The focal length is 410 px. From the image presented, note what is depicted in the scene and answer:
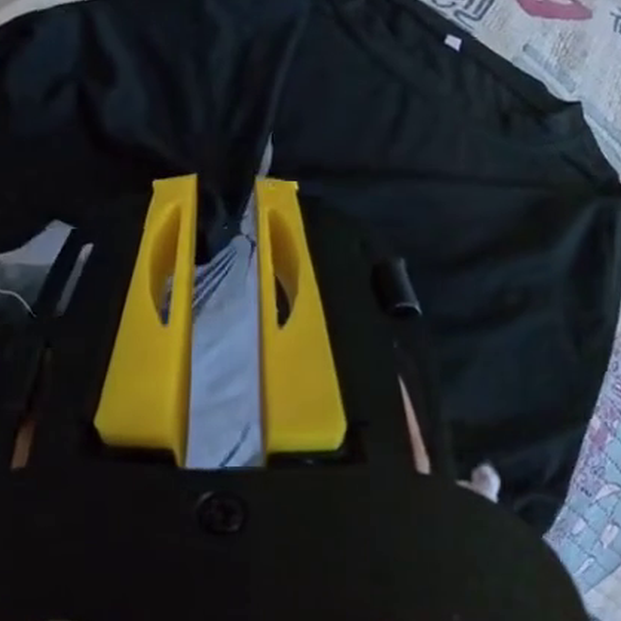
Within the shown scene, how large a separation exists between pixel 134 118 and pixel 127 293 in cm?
19.7

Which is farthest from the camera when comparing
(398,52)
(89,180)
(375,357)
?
(398,52)

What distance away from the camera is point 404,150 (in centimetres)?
24.8

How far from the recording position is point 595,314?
0.248 metres

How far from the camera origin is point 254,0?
248 mm

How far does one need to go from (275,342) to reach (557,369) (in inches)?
8.85

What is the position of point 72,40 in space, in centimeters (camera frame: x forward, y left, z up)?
(21.8, 16.8, 18.6)

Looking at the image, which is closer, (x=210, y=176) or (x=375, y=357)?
(x=375, y=357)

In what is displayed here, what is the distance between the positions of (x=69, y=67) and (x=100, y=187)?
0.102 meters

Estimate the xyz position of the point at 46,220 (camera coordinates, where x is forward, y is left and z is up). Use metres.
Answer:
(0.210, 0.156, 0.047)

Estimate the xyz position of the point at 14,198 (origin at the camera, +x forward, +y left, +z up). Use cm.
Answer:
(20.4, 18.0, 6.0)

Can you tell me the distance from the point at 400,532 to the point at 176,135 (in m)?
0.238

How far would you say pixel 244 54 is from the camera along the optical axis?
242 mm

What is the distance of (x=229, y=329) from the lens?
0.728 ft

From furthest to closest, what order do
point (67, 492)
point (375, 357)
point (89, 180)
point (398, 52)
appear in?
point (398, 52) → point (89, 180) → point (375, 357) → point (67, 492)

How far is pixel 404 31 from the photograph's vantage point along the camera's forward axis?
0.266 metres

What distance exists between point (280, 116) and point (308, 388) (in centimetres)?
21.6

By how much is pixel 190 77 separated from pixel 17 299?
0.178m

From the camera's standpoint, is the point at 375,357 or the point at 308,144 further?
the point at 308,144

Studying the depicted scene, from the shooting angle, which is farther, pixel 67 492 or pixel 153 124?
pixel 153 124

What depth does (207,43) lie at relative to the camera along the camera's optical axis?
0.771 feet

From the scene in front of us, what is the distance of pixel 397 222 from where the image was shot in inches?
9.42

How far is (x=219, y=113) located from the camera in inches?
9.17
